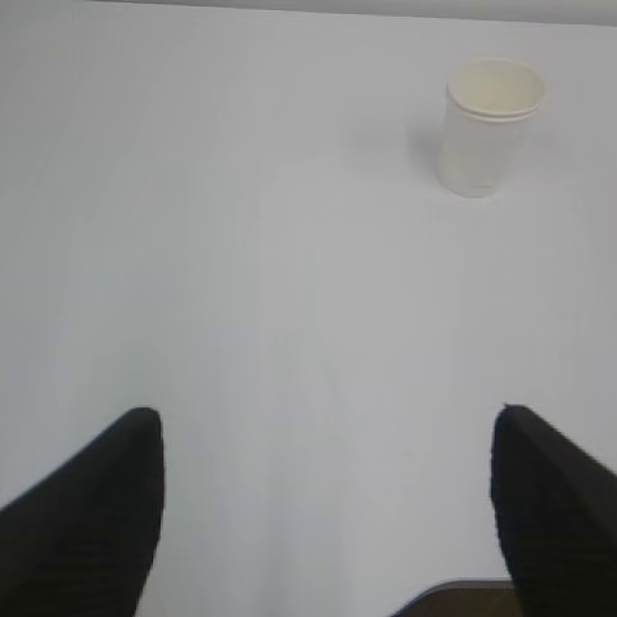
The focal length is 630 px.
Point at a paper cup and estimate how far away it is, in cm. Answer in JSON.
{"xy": [492, 95], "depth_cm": 49.1}
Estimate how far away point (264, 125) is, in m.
0.56
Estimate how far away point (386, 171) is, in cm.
53.3
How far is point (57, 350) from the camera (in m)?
0.41
